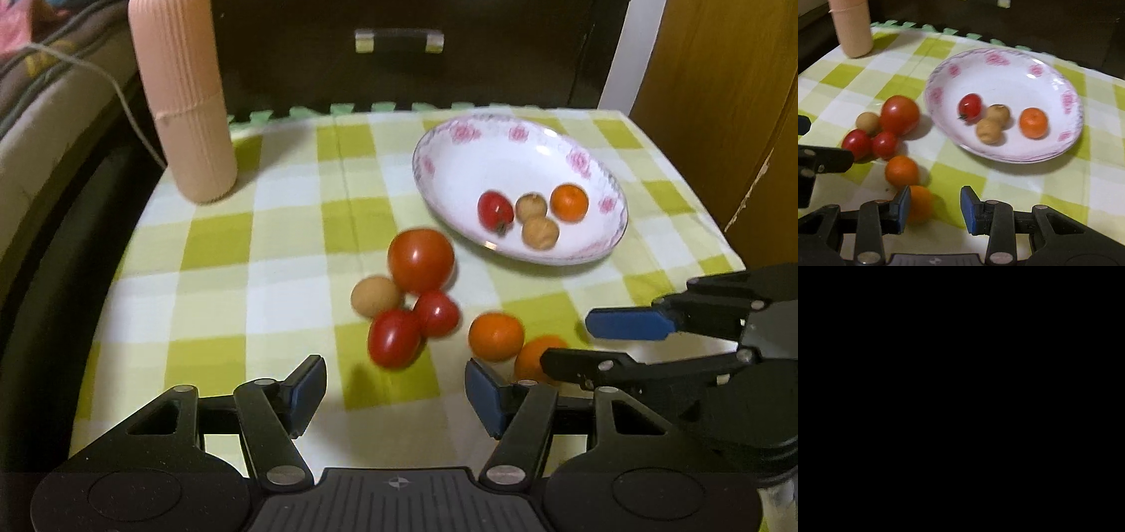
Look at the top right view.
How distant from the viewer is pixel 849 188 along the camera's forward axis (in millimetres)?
198

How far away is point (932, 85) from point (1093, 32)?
28.0cm

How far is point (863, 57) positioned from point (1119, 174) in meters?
0.415

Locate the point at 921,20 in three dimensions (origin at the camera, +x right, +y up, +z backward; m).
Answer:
(-0.074, 0.227, -0.410)

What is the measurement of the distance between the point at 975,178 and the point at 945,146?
4.8 centimetres

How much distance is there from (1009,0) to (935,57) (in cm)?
15.3

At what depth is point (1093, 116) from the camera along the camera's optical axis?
0.900 feet

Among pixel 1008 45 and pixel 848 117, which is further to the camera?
pixel 1008 45

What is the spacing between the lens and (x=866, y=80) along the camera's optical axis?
0.997 feet

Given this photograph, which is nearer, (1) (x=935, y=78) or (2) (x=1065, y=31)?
(1) (x=935, y=78)

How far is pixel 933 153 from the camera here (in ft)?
0.766

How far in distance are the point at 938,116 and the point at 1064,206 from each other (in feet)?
0.522

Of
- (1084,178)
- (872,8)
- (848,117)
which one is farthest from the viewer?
(872,8)

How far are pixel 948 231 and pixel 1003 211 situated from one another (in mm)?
109

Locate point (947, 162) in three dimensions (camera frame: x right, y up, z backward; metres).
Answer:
(-0.014, -0.030, -0.228)

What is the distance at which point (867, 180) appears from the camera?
20.7 centimetres

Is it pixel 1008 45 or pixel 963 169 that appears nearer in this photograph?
pixel 963 169

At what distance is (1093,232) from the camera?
0.216 ft

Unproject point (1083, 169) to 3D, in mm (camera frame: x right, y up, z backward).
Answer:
(137, -39, -224)

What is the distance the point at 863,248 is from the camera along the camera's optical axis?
5.8cm

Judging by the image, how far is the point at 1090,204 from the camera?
198 mm

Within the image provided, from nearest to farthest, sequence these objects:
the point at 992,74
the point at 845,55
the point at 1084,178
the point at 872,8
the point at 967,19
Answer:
the point at 1084,178, the point at 992,74, the point at 845,55, the point at 967,19, the point at 872,8

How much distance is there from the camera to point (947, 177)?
0.217 meters
